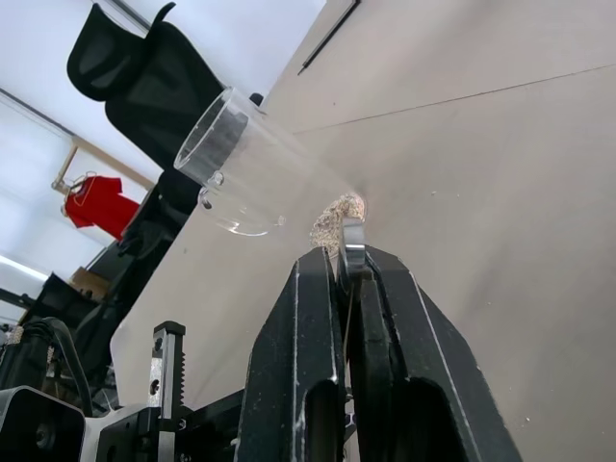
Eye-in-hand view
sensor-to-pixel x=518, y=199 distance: 19cm
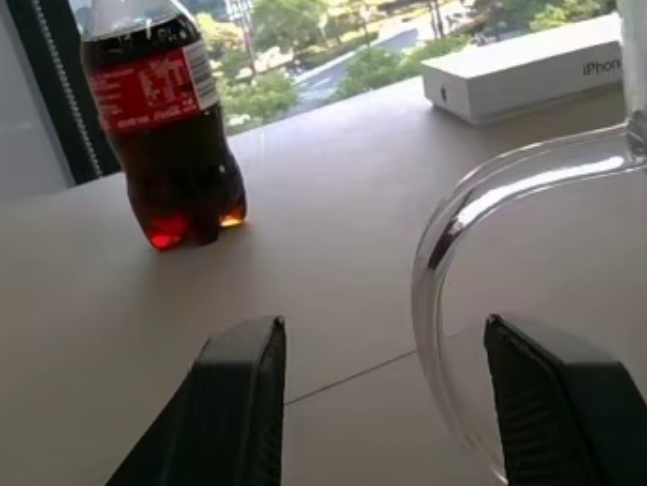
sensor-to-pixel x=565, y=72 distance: 46cm
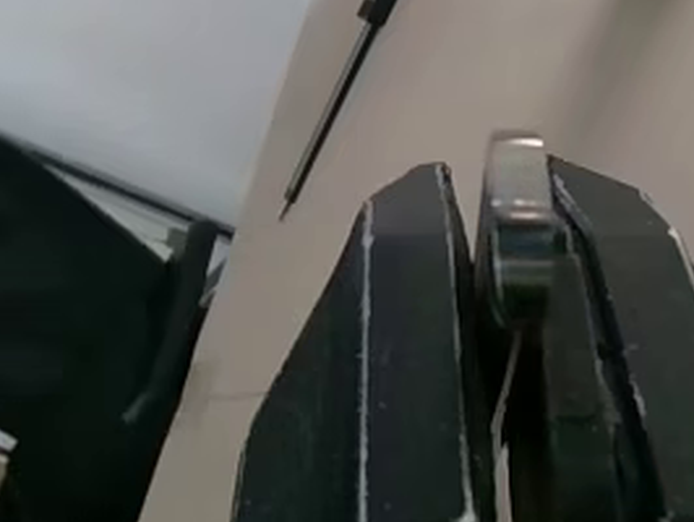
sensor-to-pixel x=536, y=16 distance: 51cm
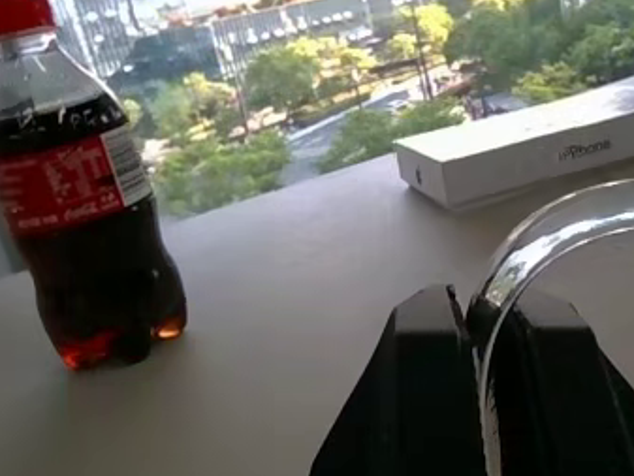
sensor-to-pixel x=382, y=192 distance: 49cm
